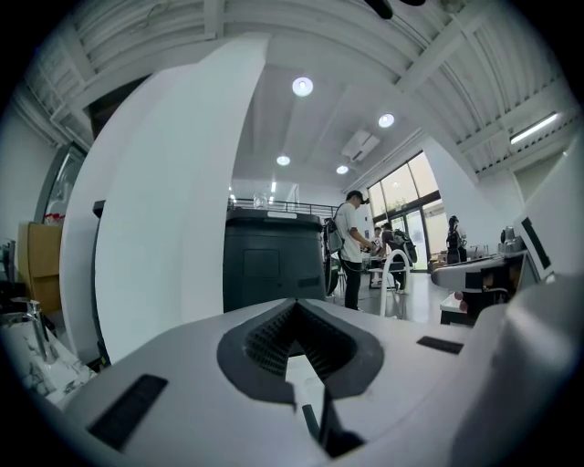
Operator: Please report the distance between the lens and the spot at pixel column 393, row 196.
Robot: roughly 5.0 m
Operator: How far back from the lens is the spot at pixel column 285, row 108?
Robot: roughly 3.5 m
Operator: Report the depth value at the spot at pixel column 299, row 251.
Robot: roughly 0.6 m
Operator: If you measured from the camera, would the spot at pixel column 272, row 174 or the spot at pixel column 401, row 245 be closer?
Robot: the spot at pixel column 401, row 245
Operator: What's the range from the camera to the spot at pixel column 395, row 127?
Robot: roughly 3.4 m
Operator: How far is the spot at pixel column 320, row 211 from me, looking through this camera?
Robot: roughly 6.5 m
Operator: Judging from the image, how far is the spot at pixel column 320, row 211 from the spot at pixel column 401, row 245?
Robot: roughly 4.6 m
